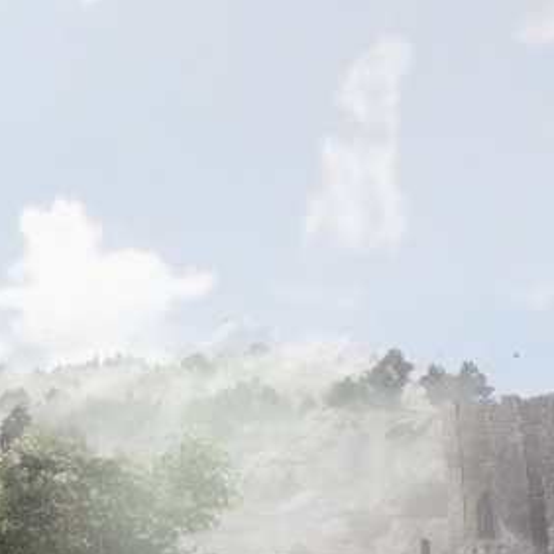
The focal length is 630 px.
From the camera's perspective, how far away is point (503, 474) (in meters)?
54.8

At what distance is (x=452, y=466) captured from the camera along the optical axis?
186 feet

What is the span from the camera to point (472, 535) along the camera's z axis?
5401 centimetres

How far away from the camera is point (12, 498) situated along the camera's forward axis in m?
4.10

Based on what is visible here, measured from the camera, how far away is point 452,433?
2285 inches

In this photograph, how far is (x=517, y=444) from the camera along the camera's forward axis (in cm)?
5487

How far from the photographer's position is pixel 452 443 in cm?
5770
